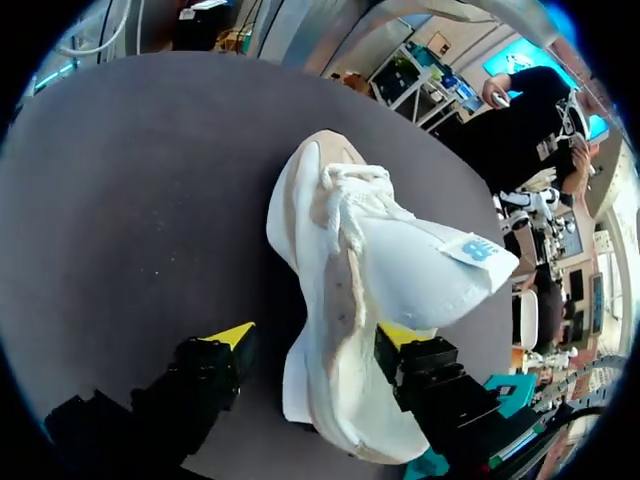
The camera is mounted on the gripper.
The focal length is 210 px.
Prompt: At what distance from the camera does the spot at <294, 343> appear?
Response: Approx. 0.175 m.

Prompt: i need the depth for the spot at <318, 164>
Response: Approx. 0.151 m.

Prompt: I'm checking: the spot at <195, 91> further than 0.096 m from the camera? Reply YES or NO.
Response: YES.

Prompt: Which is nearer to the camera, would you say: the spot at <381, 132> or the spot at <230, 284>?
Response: The spot at <230, 284>.

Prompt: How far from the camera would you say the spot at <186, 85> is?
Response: Approx. 0.187 m.

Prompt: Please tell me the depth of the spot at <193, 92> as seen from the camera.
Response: Approx. 0.190 m.

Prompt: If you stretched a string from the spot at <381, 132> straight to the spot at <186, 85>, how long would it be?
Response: Approx. 0.331 m.

